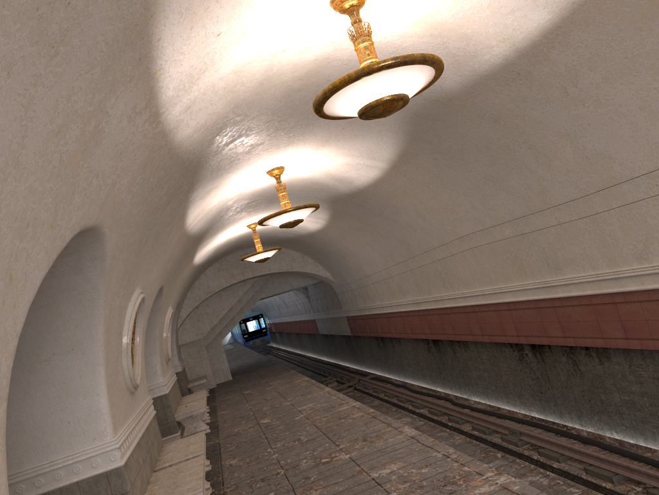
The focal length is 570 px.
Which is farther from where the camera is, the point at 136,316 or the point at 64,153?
the point at 136,316

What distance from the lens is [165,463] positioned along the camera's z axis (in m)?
7.01

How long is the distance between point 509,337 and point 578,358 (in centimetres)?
152

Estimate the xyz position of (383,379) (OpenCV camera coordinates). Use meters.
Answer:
(1.61, 3.93, 17.06)

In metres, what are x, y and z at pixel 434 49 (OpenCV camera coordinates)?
(0.99, -1.87, 5.41)

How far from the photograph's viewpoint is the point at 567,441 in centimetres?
797

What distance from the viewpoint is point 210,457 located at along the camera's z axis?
8908mm

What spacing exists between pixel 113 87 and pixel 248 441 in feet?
24.3

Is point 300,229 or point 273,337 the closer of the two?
point 300,229

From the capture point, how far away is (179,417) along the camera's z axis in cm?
1104

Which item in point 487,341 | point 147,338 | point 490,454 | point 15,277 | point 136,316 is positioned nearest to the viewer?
point 15,277

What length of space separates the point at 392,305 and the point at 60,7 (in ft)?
41.7

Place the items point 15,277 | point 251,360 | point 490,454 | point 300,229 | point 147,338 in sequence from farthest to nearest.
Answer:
point 251,360, point 300,229, point 147,338, point 490,454, point 15,277

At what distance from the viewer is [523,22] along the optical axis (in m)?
4.79

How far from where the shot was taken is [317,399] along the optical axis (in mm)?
11079

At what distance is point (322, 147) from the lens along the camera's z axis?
827 cm

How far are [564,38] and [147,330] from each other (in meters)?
8.82

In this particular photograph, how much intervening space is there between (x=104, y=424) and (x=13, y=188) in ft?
11.3

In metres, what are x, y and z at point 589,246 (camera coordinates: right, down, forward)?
(3.08, -0.01, 6.77)

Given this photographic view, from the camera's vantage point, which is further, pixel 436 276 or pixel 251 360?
pixel 251 360

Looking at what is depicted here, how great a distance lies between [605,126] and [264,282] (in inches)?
638

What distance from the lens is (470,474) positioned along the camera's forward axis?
5138 millimetres

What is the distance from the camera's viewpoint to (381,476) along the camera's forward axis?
5.77 meters
